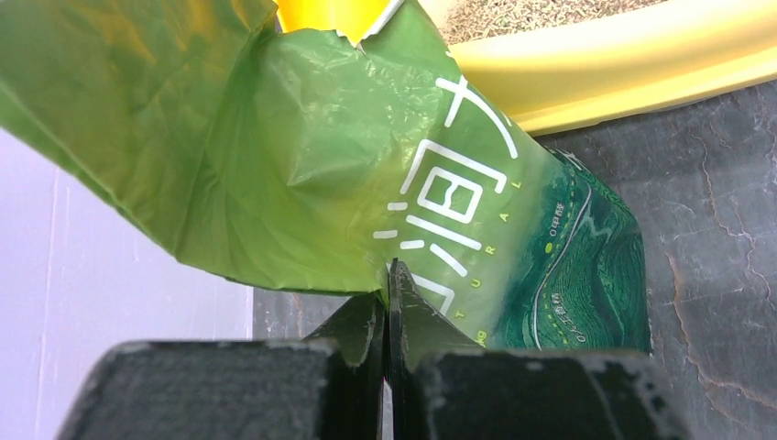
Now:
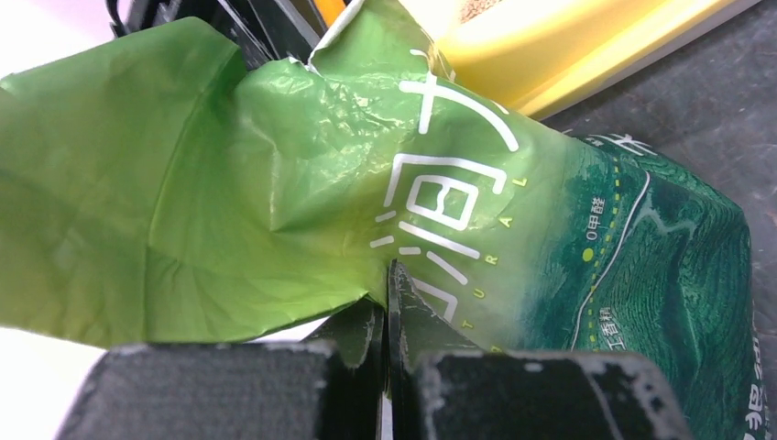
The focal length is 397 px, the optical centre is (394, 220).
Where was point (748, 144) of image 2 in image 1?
[665, 199]
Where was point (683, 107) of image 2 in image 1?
[626, 159]
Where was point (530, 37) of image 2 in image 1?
[567, 66]
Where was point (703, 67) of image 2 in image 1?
[648, 132]
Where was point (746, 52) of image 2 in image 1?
[680, 131]
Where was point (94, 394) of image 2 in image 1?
on the gripper
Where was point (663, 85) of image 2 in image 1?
[616, 137]
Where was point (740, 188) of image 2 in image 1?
[653, 231]
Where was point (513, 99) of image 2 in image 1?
[518, 113]
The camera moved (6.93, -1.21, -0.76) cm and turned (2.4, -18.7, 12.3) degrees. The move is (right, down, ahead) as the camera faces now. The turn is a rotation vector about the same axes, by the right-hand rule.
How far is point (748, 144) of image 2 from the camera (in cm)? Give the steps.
In image 1: (665, 199)
Lens distortion: small
With the camera's turn undone = (665, 199) rotated by (-2.4, 18.7, -12.3) degrees = (902, 116)
Parallax in x = 902 - 748 = 154 px
Pixels from centre = 902 - 394 = 508 px
Depth = (focal length * move right - pixels from centre * move ahead) / parallax = (397 * 6.93 - 508 * (-0.76)) / 154 = (2751.21 - (-386.08)) / 154 = 3137.29 / 154 = 20.4 cm
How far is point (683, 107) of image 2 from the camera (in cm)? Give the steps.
In image 1: (626, 159)
Lens distortion: small
With the camera's turn undone = (626, 159) rotated by (-2.4, 18.7, -12.3) degrees = (820, 82)
Parallax in x = 820 - 683 = 137 px
Pixels from centre = 820 - 394 = 426 px
Depth = (focal length * move right - pixels from centre * move ahead) / parallax = (397 * 6.93 - 426 * (-0.76)) / 137 = (2751.21 - (-323.76)) / 137 = 3074.97 / 137 = 22.4 cm
